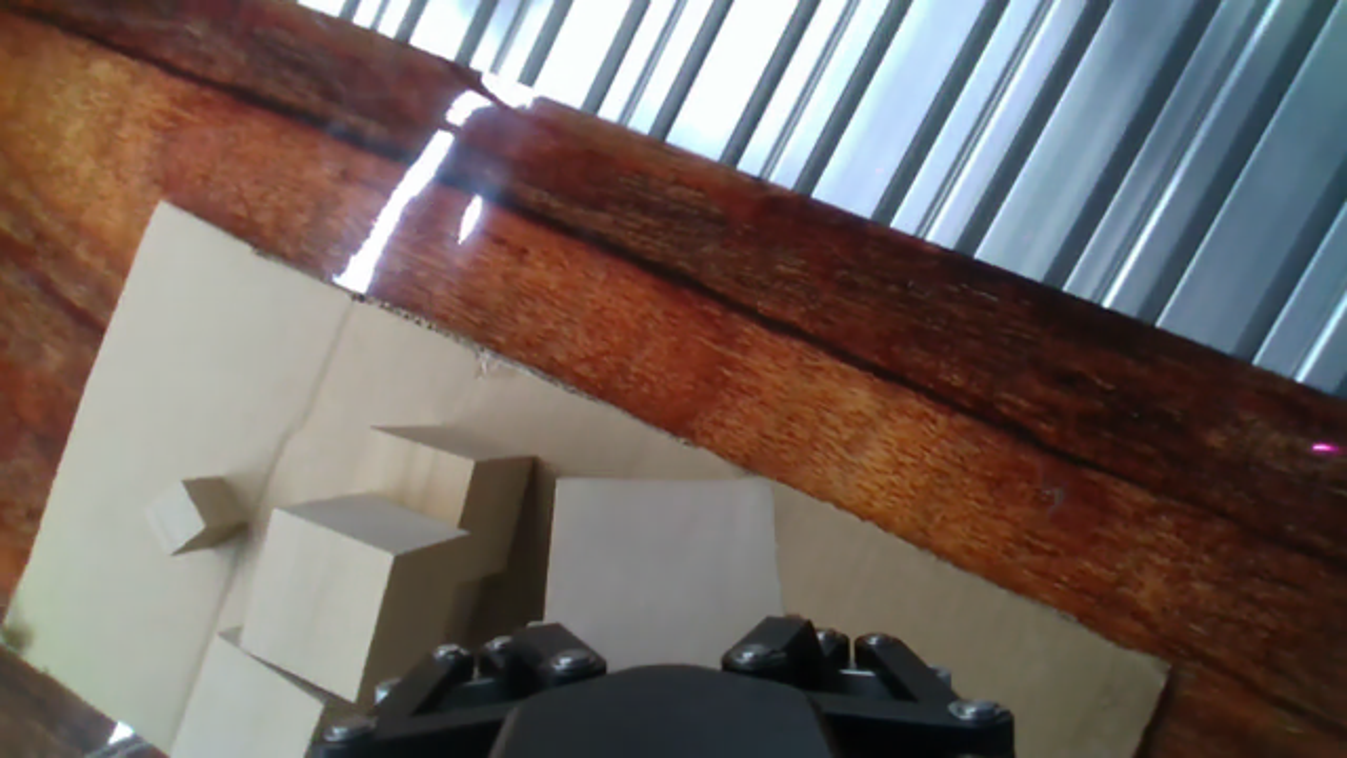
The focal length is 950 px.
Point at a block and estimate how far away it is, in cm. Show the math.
Location: (363, 565)
Endpoints: (313, 686), (387, 502)
Span in pixels = √((387 - 313)² + (686 - 502)²) = 198 px
Real span ≈ 8.0 cm
Distance from the camera = focal length × real span / span in pixels = 950 × 8.0 / 198 = 38.4 cm
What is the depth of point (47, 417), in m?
0.58
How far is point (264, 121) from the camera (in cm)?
54.5
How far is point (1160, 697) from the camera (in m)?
0.40
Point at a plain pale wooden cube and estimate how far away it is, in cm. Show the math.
Location: (198, 516)
Endpoints: (176, 483), (212, 544)
Span in pixels = √((212 - 176)² + (544 - 483)²) = 71 px
Real span ≈ 3.8 cm
Distance from the camera = focal length × real span / span in pixels = 950 × 3.8 / 71 = 50.8 cm
